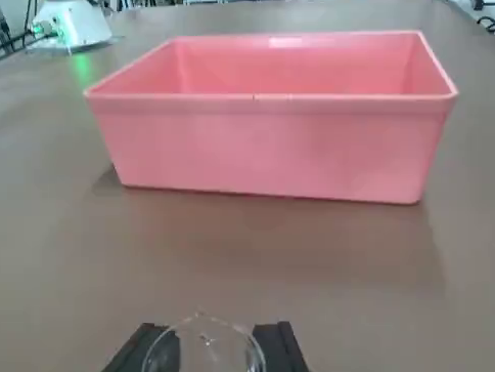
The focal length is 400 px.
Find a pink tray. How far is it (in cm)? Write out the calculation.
Pixel: (332, 116)
Edges: (96, 117), (445, 117)
Apparent span = 445 - 96 = 349 px
Real span ≈ 30.0 cm
Depth = focal length * real span / apparent span = 400 * 30.0 / 349 = 34.4 cm
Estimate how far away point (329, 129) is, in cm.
32.4
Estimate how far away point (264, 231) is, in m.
0.344
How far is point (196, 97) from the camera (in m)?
0.333
